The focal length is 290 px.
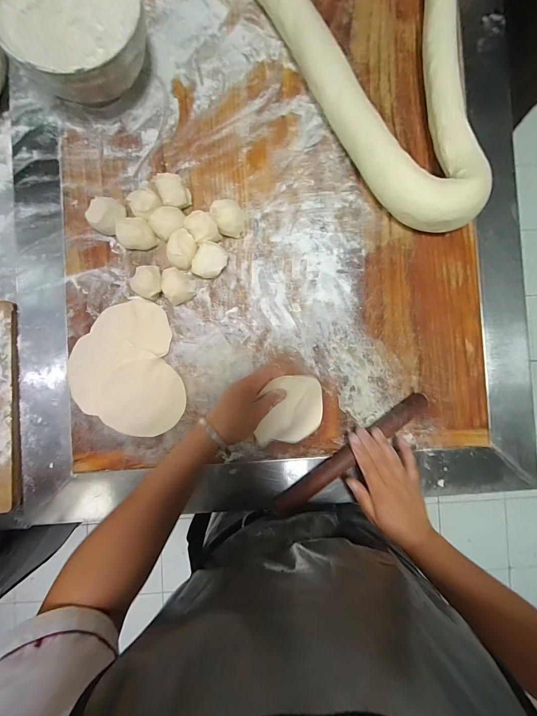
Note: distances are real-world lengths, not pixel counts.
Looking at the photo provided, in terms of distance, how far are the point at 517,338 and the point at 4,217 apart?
0.835 meters

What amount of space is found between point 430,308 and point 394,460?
24.5 cm

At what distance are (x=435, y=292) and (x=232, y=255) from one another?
0.329 metres

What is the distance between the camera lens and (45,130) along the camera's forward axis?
0.452 m

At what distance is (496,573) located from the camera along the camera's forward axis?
1292 millimetres

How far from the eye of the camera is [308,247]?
467 millimetres

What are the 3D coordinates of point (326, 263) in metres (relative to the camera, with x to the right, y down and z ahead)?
(0.091, -0.150, 0.467)

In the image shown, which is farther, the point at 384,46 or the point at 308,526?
the point at 384,46

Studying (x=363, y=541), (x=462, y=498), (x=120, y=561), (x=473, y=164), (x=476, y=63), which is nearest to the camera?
(x=120, y=561)

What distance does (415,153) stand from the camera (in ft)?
1.588

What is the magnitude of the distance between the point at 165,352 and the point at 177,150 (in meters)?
0.318

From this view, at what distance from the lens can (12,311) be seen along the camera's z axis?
0.438 meters

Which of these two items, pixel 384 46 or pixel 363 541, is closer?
pixel 363 541

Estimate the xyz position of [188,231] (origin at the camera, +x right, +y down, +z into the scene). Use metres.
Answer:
(-0.119, -0.187, 0.434)

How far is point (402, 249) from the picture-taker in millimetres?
476

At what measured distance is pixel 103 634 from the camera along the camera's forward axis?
243 mm

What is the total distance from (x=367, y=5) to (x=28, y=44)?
0.514m

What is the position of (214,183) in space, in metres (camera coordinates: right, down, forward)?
(-0.085, -0.274, 0.465)

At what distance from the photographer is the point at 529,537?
4.320 feet

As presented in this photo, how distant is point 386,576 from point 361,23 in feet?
2.528

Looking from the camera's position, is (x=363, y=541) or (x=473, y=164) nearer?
(x=363, y=541)

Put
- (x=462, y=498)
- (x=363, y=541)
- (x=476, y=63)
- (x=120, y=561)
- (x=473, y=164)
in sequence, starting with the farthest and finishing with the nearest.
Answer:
(x=462, y=498) → (x=476, y=63) → (x=473, y=164) → (x=363, y=541) → (x=120, y=561)

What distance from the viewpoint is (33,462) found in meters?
0.432
